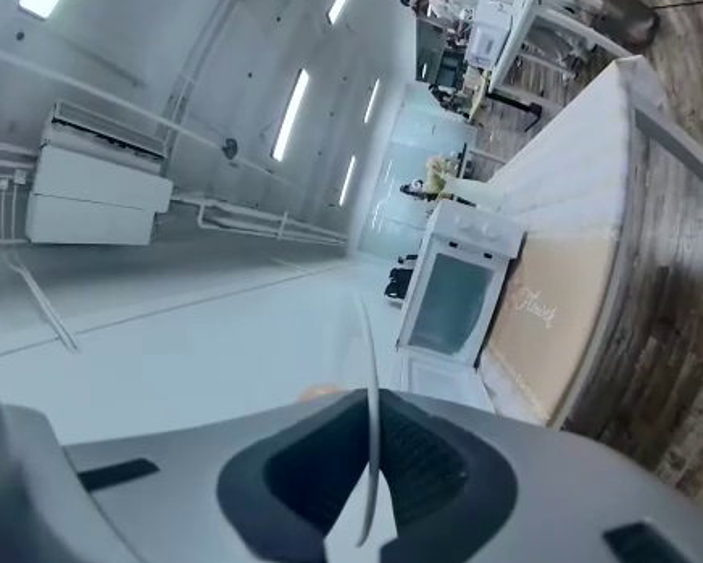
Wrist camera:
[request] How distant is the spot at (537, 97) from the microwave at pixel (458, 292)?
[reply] 1.977 metres
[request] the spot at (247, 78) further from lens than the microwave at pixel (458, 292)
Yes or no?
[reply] Yes
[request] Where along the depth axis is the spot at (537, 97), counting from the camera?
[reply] 1.303 metres
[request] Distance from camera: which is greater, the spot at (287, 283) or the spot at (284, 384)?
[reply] The spot at (287, 283)
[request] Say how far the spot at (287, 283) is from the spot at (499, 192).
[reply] 2.069 metres
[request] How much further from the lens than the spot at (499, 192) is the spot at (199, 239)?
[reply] 1.937 metres
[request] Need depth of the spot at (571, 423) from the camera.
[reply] 0.827 metres
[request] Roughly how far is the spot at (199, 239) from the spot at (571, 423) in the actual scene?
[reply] 3.696 metres
